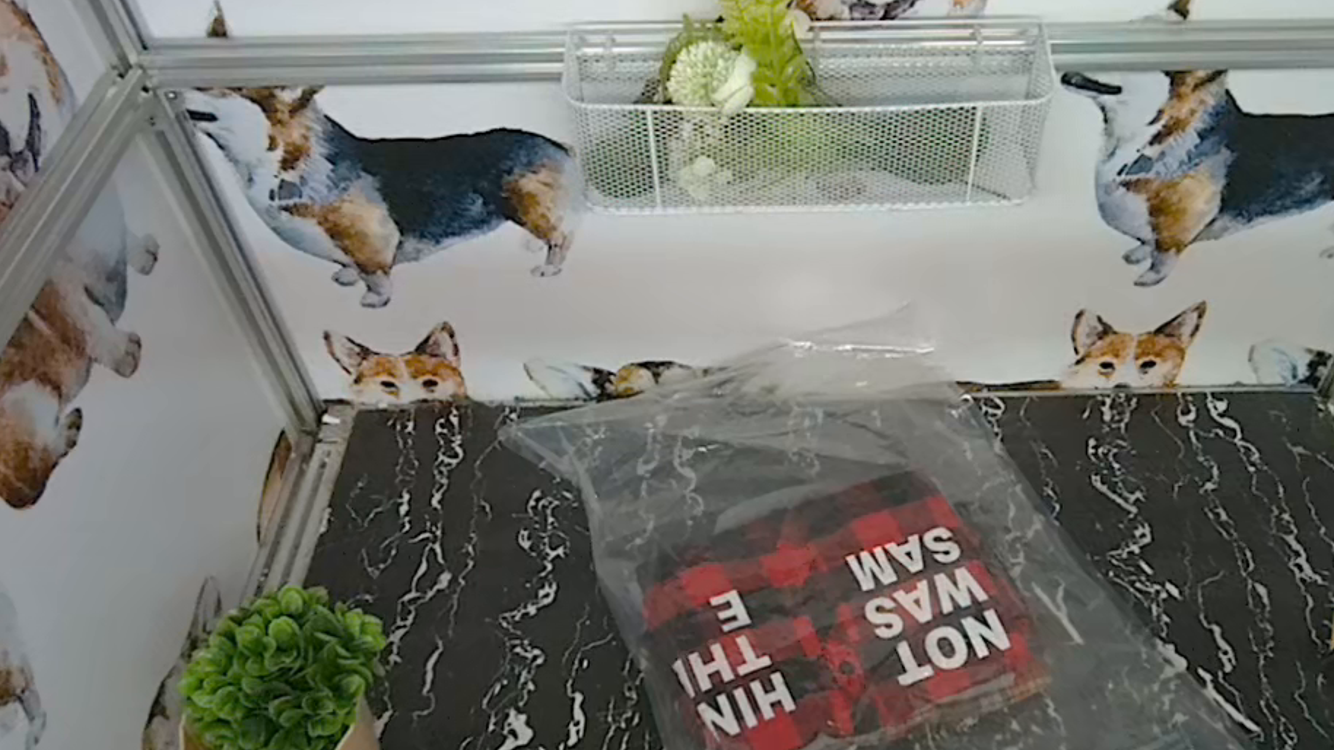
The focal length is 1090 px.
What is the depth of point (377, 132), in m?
1.015
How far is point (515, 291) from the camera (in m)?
1.155
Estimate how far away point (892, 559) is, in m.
0.977
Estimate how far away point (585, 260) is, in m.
1.135
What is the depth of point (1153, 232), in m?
1.132
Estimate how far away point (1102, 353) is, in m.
1.250
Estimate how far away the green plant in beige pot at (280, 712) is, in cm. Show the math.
Real span ~ 14.6 cm
Endpoints: (180, 710), (379, 715)
Span in the image = sqrt((379 - 180)**2 + (715 - 710)**2) = 199 px
Depth = focal length * real span / span in the image = 1090 * 14.6 / 199 = 80.0 cm
